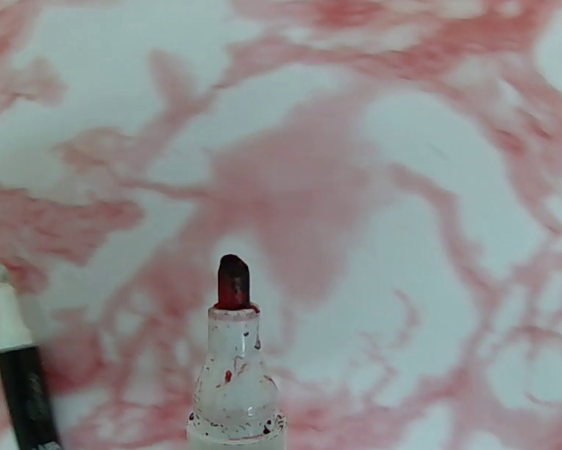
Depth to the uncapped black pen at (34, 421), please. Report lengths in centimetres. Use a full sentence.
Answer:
The camera sees the uncapped black pen at (34, 421) at a depth of 12.7 centimetres.
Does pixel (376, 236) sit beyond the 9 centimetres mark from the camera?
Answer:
Yes.
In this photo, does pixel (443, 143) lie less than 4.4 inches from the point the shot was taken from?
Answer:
No.
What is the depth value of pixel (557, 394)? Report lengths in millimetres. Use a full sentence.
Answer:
In this image, the depth of pixel (557, 394) is roughly 158 millimetres.
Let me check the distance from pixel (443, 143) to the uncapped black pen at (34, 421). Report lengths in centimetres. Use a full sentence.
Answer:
As the crow flies, pixel (443, 143) to the uncapped black pen at (34, 421) is 16.2 centimetres.
